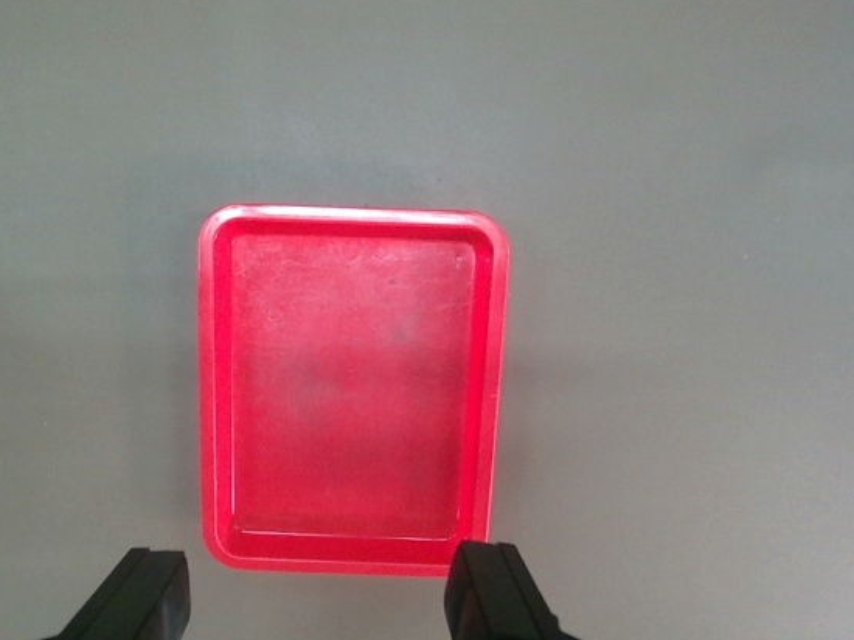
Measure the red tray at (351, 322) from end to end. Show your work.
Physical size ≈ 33.1 cm
Opposite edges: (343, 571), (354, 210)
Size in pixels = √((354 - 343)² + (571 - 210)²) = 361 px
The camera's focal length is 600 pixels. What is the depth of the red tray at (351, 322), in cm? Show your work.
Depth = focal length · physical size / size in pixels = 600 · 33.1 / 361 = 55.0 cm
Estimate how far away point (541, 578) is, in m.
0.593
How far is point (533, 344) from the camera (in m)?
0.553
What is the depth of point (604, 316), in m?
0.547
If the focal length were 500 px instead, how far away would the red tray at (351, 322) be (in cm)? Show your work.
Depth = focal length · physical size / size in pixels = 500 · 33.1 / 361 = 45.8 cm
